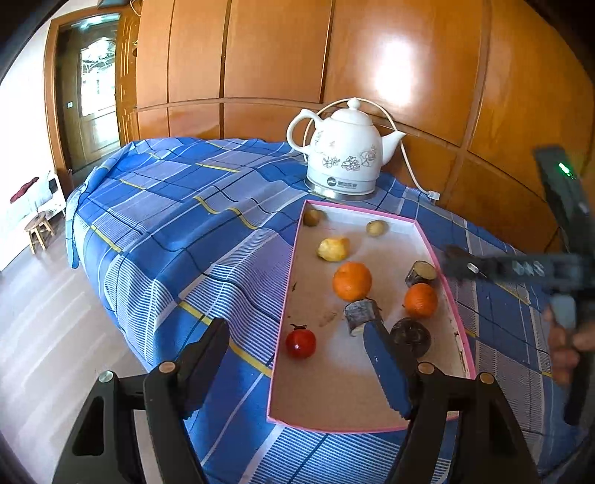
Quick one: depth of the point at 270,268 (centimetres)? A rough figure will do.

27 centimetres, roughly.

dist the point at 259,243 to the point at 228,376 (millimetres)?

It's about 165 millimetres.

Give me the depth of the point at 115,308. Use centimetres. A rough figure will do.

Close to 25 centimetres.

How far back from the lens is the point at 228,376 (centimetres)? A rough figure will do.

17 centimetres, roughly.

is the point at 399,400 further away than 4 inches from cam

no

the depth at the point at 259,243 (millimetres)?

Depth: 284 millimetres.

